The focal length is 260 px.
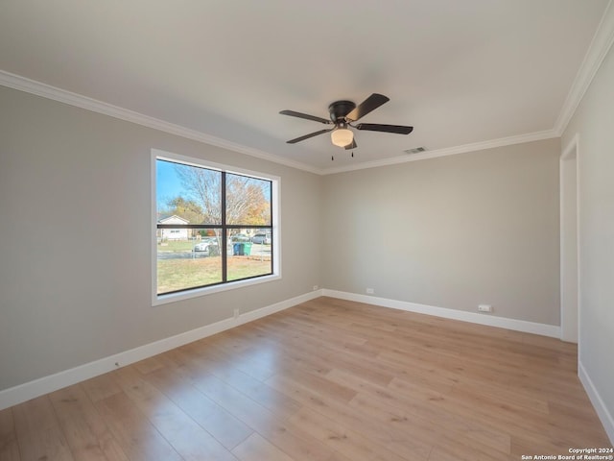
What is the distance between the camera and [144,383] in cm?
243

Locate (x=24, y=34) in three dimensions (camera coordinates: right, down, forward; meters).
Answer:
(-1.82, -1.26, 1.66)

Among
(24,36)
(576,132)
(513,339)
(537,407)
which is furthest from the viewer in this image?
(513,339)

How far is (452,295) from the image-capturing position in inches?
161

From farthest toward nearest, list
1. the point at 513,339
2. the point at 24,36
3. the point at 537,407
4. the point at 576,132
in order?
the point at 513,339 → the point at 576,132 → the point at 537,407 → the point at 24,36

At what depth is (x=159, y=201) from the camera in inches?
125

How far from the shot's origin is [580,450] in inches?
65.4

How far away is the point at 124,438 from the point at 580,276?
3975 millimetres

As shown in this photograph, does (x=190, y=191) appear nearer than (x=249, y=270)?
Yes

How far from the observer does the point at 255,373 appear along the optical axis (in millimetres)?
2607

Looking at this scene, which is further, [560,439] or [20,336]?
[20,336]

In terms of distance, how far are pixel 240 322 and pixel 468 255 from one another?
143 inches

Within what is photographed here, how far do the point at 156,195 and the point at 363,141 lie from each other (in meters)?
2.81

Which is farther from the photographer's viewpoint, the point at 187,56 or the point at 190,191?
the point at 190,191

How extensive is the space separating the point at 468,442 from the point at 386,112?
9.55 ft

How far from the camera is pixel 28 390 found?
7.20 ft

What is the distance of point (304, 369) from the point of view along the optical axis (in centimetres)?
269

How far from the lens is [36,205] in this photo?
7.46 feet

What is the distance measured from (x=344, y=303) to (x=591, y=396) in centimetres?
328

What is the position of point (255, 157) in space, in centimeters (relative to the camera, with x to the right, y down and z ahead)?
(-83, -117, 419)

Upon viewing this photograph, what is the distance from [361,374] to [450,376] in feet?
2.83

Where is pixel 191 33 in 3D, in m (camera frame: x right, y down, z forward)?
(-0.75, -1.27, 1.67)

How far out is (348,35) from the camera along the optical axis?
1.69m
